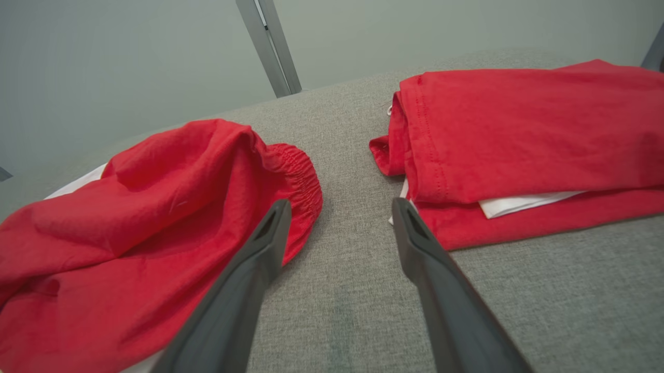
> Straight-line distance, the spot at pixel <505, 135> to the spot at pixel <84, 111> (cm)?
About 88 cm.
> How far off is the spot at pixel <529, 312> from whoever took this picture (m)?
About 0.12 m.
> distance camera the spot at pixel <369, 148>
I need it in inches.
About 9 in.
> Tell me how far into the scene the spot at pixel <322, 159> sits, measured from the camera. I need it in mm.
About 222 mm.
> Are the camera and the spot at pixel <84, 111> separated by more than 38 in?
No.
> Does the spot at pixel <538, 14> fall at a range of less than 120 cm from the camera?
Yes.
